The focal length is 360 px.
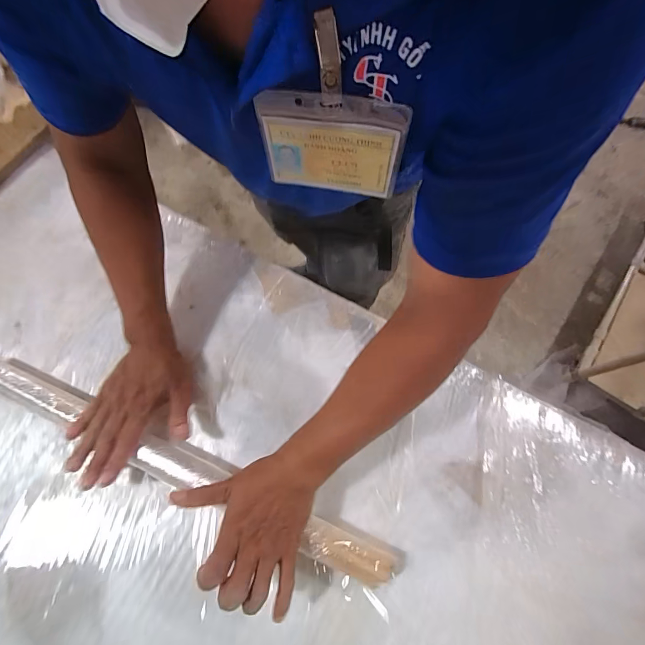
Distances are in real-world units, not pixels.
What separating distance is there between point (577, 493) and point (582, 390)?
91.8 centimetres

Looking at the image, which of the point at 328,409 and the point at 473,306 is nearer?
the point at 473,306

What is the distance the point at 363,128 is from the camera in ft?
0.760

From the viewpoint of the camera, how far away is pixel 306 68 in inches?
7.95

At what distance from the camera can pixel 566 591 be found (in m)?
0.427

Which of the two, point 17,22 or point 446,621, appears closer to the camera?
point 17,22

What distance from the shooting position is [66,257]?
0.588 metres

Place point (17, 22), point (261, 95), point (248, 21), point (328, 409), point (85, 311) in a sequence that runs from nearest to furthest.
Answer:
point (248, 21), point (261, 95), point (17, 22), point (328, 409), point (85, 311)

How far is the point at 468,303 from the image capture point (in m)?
0.303

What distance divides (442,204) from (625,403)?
48.73 inches

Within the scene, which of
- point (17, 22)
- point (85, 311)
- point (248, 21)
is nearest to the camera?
point (248, 21)

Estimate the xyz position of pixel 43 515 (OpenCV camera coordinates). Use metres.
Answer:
(-0.361, 0.250, 0.469)

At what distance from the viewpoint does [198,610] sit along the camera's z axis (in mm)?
429

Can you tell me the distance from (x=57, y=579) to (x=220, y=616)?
20.9 centimetres

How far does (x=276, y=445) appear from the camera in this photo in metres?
0.496

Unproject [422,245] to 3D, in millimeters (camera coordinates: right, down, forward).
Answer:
(79, -61, 285)

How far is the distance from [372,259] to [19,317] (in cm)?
57.2

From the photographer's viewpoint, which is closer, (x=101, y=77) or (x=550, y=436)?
(x=101, y=77)

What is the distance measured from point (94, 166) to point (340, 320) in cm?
36.9

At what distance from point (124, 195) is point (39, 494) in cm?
40.7

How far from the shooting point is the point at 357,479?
1.605 feet

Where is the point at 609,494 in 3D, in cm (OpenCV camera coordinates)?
(37.5, 22.4, 47.2)

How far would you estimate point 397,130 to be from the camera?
227 millimetres
